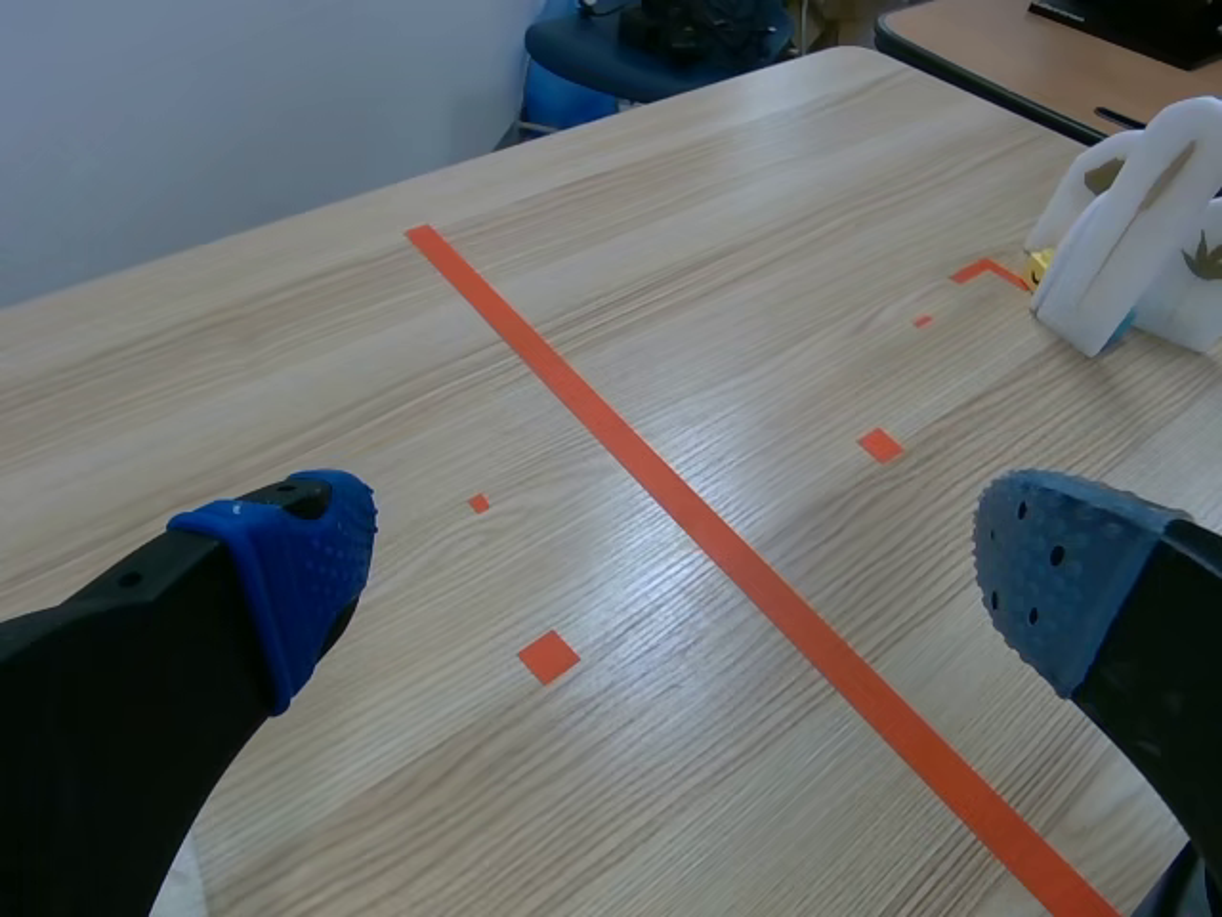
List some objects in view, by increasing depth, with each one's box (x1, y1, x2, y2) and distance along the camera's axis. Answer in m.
- orange tape strip: [405, 225, 1119, 917]; 0.286 m
- orange tape square: [517, 630, 580, 686]; 0.326 m
- orange tape square: [857, 428, 903, 464]; 0.415 m
- white holder: [1025, 97, 1222, 355]; 0.420 m
- brown table: [876, 0, 1222, 143]; 0.738 m
- blue chair: [525, 0, 794, 103]; 1.514 m

